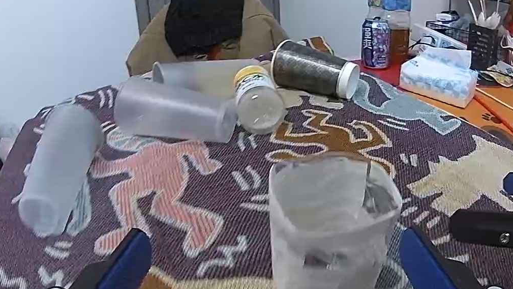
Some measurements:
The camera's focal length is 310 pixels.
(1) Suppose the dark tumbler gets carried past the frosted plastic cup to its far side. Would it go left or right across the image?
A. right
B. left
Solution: B
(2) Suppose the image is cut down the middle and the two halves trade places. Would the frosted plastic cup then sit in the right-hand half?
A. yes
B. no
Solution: A
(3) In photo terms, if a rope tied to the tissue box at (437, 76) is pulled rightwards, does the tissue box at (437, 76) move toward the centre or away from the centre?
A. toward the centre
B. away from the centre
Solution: B
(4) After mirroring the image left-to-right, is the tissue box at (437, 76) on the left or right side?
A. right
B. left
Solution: B
